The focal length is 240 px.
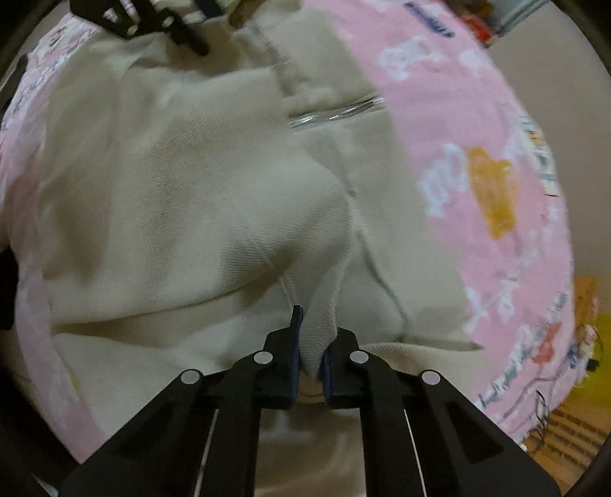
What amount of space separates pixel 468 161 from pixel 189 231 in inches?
11.29

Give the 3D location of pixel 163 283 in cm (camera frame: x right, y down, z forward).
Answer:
(-8.0, 1.6, 11.3)

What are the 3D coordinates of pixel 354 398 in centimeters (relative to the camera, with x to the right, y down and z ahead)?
(1.6, 5.0, 6.9)

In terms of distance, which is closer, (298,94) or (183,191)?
(183,191)

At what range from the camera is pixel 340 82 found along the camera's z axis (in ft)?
0.579

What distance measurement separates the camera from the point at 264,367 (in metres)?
0.079

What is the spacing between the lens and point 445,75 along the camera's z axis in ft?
0.673

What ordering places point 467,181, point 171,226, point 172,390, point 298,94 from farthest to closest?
point 467,181, point 298,94, point 171,226, point 172,390

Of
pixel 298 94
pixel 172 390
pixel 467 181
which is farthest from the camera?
pixel 467 181

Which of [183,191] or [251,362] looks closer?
[251,362]

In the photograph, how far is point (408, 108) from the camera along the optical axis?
20.0cm

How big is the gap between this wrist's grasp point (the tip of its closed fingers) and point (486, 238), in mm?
239

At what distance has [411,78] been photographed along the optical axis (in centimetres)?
20.0

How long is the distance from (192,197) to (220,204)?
0.059 feet

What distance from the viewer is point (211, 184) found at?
0.122 metres

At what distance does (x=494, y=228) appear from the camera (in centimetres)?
22.7

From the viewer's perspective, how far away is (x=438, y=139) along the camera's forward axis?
207mm

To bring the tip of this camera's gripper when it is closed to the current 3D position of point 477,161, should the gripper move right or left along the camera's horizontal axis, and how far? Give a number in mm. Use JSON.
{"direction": "right", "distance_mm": 204}

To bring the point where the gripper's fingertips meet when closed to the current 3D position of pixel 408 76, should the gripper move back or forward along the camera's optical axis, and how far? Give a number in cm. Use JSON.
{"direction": "forward", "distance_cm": 7.0}

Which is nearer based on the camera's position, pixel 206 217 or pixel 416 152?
pixel 206 217

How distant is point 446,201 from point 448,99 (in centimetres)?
13.8

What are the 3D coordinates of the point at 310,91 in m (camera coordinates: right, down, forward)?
(0.002, -0.140, 0.171)

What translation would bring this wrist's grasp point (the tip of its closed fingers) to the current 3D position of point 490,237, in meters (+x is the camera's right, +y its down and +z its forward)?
(0.222, -0.056, 0.097)

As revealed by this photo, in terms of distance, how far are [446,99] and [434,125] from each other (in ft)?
0.184

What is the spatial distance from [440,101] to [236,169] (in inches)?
9.81

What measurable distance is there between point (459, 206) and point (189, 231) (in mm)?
252

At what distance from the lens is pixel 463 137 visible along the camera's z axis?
0.697ft
